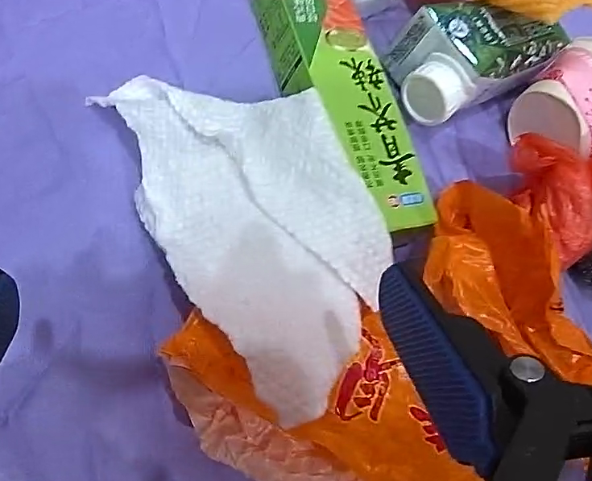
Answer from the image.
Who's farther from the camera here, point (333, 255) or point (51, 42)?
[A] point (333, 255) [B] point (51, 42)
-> [B] point (51, 42)
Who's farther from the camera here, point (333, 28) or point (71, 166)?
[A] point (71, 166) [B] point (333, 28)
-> [B] point (333, 28)
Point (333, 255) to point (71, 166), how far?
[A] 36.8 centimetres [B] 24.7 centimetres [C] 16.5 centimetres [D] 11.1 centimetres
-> [D] 11.1 centimetres
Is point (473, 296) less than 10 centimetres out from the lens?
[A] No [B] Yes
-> [A] No
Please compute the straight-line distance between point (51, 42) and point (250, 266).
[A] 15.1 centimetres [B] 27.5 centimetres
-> [A] 15.1 centimetres
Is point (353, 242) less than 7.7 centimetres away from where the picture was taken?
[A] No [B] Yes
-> [A] No
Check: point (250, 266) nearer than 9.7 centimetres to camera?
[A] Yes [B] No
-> [B] No
